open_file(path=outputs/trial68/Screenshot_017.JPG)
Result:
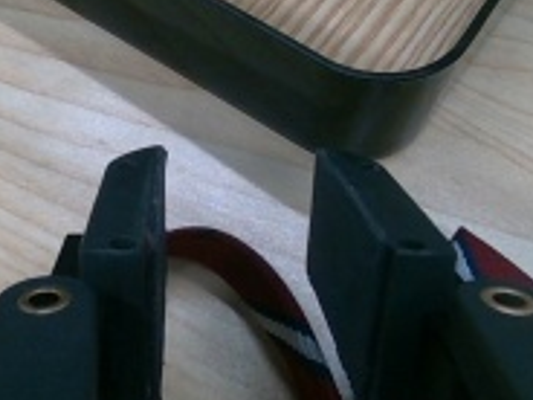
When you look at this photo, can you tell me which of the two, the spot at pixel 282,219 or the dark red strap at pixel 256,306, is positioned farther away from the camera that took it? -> the spot at pixel 282,219
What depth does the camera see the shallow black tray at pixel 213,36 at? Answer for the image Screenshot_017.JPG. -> It's about 13 cm away.
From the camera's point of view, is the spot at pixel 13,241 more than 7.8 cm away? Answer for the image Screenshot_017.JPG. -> Yes
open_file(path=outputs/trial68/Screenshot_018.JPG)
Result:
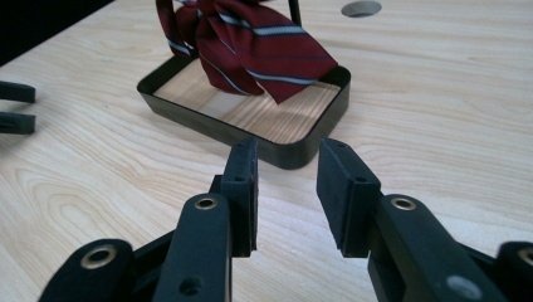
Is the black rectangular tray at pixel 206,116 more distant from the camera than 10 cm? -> Yes
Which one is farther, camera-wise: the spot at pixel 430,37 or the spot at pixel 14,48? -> The spot at pixel 14,48, it's more distant.
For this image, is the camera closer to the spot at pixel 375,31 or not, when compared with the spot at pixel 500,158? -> No
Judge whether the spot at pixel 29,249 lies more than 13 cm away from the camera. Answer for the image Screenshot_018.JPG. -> Yes
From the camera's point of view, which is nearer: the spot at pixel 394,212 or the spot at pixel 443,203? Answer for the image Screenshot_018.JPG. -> That would be the spot at pixel 394,212.
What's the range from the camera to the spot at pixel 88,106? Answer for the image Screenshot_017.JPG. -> About 14 cm.
